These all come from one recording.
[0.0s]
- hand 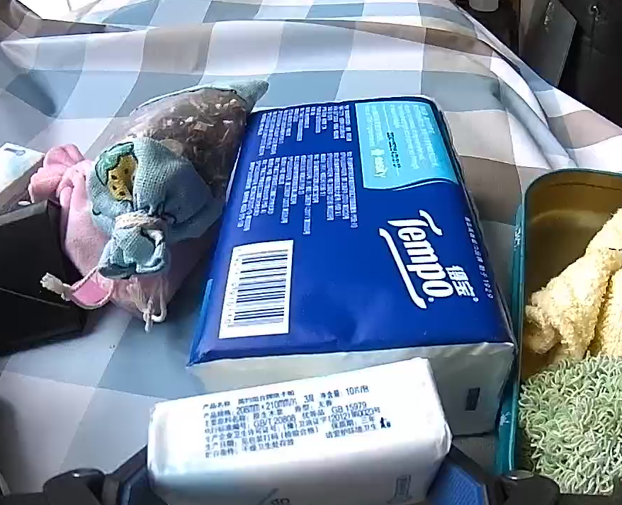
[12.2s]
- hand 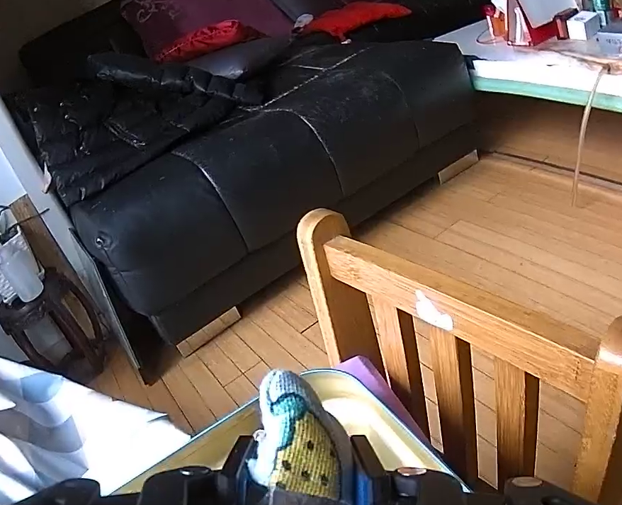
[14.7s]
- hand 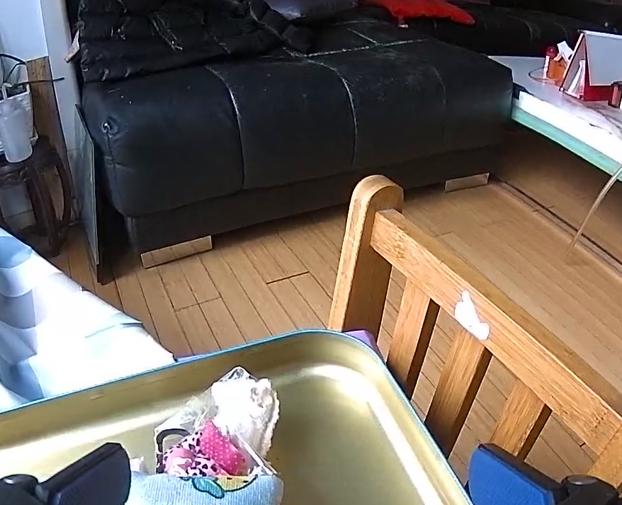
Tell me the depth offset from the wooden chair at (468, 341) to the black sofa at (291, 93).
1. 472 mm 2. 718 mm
2
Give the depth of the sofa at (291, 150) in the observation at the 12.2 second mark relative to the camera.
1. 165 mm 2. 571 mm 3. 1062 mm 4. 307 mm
3
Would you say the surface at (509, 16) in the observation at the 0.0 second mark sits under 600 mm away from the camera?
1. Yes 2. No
2
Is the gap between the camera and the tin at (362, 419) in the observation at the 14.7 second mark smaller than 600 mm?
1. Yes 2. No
1
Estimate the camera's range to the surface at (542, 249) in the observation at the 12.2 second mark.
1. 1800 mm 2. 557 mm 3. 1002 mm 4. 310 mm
3
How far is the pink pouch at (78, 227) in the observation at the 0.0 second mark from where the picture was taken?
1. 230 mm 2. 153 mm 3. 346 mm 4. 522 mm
1
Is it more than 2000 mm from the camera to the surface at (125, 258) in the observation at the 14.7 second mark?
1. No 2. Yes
1
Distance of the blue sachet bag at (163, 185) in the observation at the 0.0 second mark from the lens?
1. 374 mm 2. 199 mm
2
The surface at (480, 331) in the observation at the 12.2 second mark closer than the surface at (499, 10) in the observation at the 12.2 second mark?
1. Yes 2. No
1
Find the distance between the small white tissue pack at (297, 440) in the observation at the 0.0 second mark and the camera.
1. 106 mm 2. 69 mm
1
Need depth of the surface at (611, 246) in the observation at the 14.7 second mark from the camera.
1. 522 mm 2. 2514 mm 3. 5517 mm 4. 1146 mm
4
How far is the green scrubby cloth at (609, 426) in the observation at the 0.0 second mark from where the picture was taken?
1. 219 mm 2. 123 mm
2
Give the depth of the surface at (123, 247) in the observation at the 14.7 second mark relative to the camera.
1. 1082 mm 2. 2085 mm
1
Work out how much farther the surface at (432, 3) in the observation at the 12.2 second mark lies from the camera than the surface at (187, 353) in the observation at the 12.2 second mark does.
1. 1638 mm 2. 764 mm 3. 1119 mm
2
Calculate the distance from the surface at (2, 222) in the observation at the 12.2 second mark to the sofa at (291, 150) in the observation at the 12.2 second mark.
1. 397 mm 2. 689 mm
2
